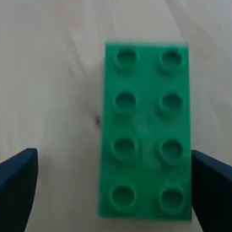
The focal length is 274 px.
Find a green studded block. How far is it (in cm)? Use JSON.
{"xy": [144, 132], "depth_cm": 9.8}
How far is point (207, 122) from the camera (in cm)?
13.5
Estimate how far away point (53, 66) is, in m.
0.145
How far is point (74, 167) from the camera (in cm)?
13.4
